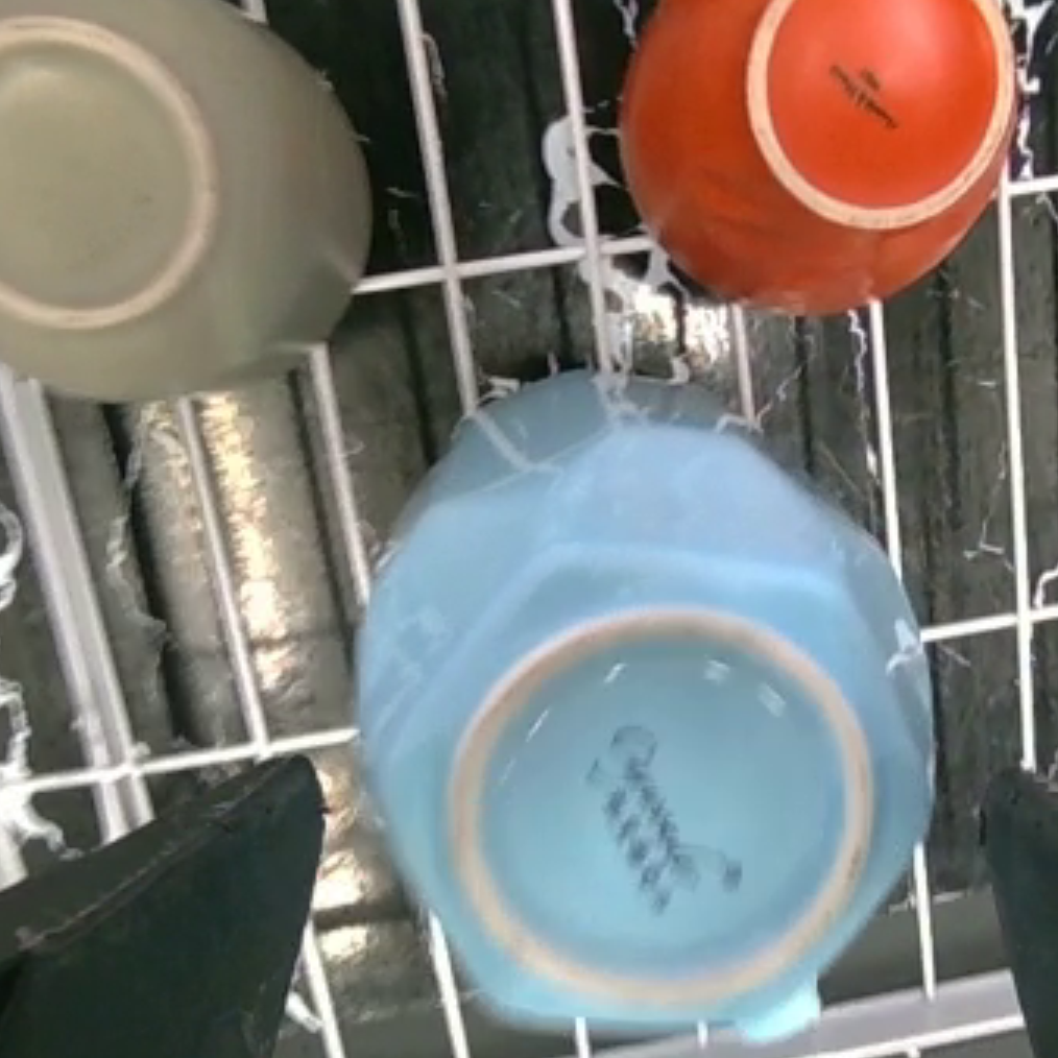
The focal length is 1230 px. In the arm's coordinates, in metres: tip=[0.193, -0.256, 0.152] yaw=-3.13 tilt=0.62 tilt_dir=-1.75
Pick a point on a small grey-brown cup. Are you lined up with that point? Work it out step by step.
Small grey-brown cup: pixel (120, 183)
Going straight down, the gripper lands at: (655, 798)
Gap right in the picture: about -0.067 m
Gap up in the picture: about 0.074 m
Picture right, in the arm's axes = (cos(yaw), sin(yaw)) = (cos(-3.13), sin(-3.13)) = (-1.000, -0.012)
Picture up, in the arm's axes = (-sin(yaw), cos(yaw)) = (0.012, -1.000)
Move = gap right * picture right + gap up * picture up = -0.067 * (-1.000, -0.012) + 0.074 * (0.012, -1.000) = (0.068, -0.073) m
New position = tip + move = (0.193, -0.256) + (0.068, -0.073) = (0.261, -0.329) m
Length of the move = sqrt(0.068^2 + (-0.073)^2) = 0.100 m
Lined up (within 0.02 m)? 0.100 >= 0.02, so no
